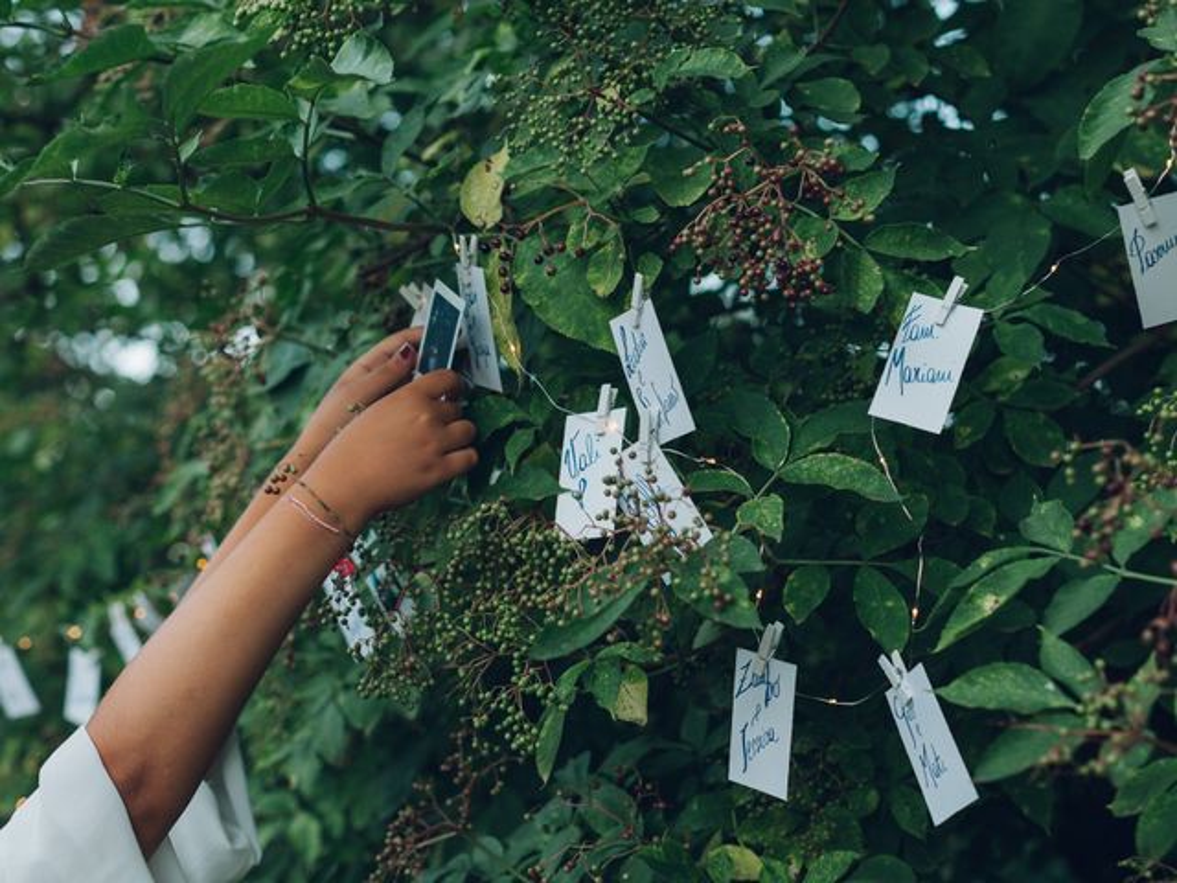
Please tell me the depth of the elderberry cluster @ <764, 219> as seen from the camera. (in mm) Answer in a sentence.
From the lens, the elderberry cluster @ <764, 219> is about 1268 millimeters away.

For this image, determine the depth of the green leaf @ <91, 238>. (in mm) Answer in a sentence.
The z-distance from the camera to the green leaf @ <91, 238> is 1353 millimeters.

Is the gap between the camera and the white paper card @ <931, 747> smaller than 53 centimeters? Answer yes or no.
no

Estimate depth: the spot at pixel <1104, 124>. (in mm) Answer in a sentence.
The spot at pixel <1104, 124> sits 1227 millimeters from the camera.

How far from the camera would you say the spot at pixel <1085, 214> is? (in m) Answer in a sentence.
The spot at pixel <1085, 214> sits 1.389 meters from the camera.

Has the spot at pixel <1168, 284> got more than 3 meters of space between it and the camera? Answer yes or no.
no

